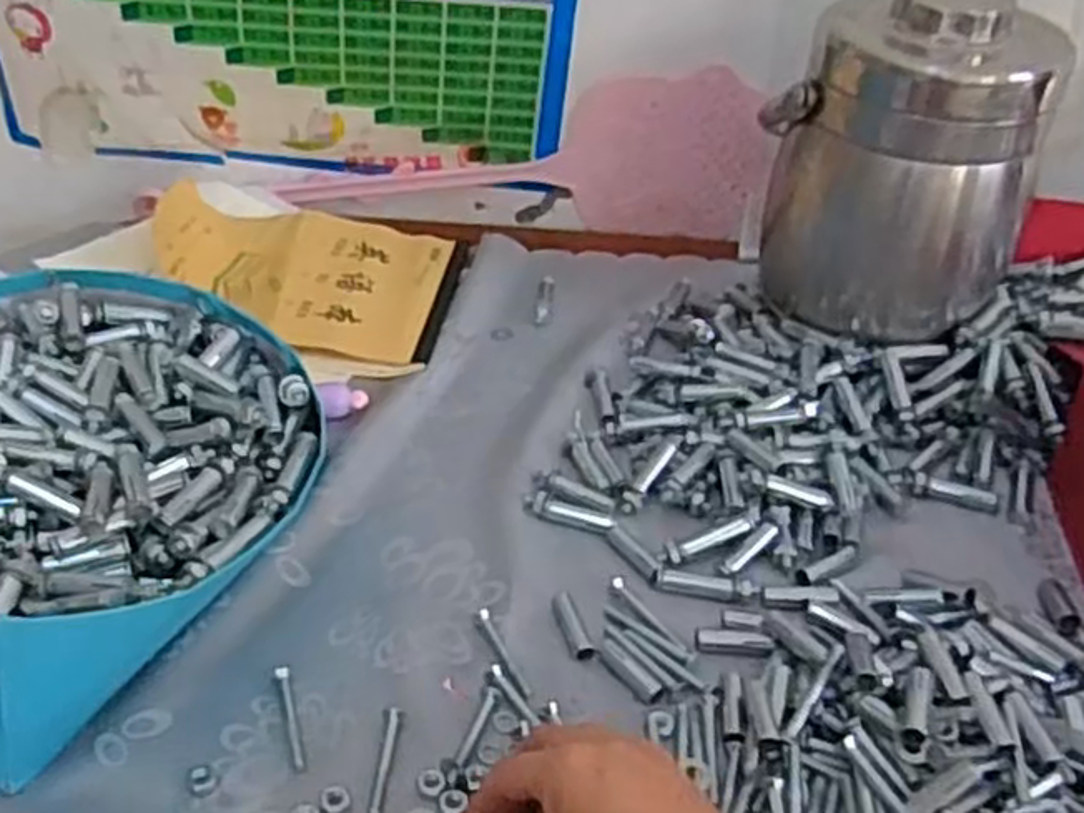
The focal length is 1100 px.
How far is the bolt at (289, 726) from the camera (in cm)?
53.4
